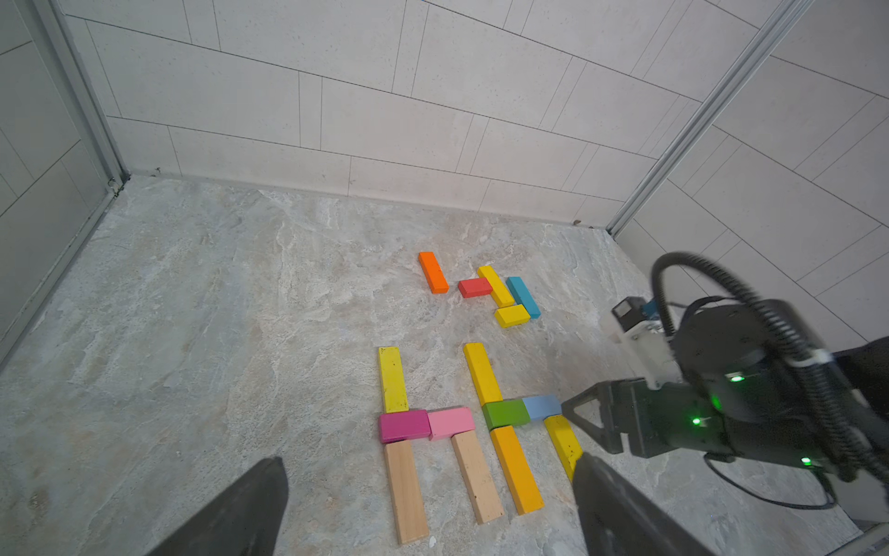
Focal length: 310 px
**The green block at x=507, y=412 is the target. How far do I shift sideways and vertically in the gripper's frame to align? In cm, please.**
right: 10.2, down: 23.7

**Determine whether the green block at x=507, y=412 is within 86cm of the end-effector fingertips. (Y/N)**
Y.

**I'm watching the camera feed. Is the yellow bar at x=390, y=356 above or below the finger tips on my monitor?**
Above.

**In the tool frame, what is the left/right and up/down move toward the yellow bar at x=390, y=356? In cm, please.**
left: 5.6, down: 17.7

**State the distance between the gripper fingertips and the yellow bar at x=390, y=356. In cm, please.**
33.4

